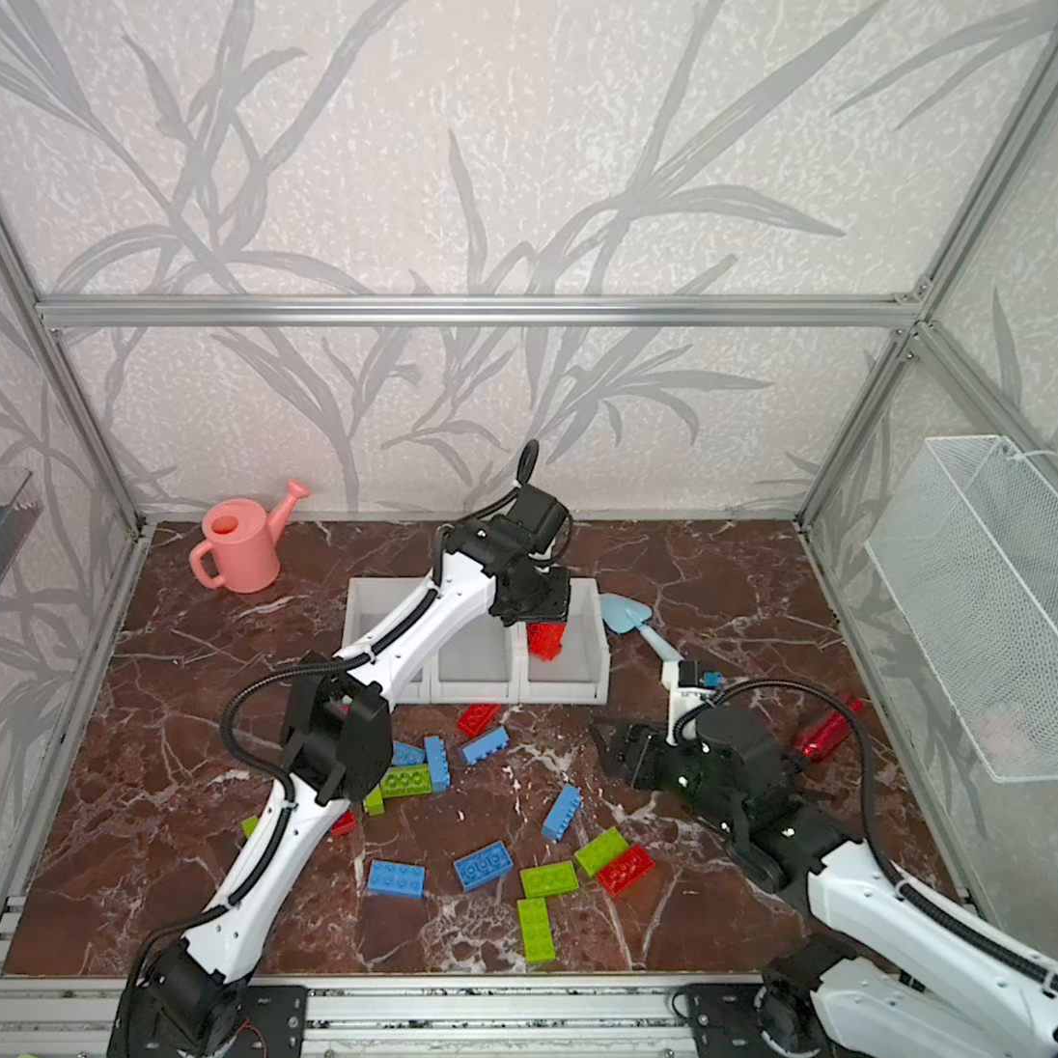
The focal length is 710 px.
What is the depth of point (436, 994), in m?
0.782
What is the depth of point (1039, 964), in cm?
46.2
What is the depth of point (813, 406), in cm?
111.0
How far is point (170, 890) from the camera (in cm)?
84.0
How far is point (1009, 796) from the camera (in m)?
0.851
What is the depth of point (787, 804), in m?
0.652
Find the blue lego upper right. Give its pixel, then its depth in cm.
(498, 739), 93.6 cm
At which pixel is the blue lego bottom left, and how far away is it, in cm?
(385, 877), 83.5 cm
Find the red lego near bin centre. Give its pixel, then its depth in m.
(476, 720), 0.960 m
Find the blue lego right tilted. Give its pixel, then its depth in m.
(568, 801), 0.881 m
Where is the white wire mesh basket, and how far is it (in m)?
(1039, 677), 0.781 m
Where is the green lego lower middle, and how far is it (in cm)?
(554, 879), 84.0 cm
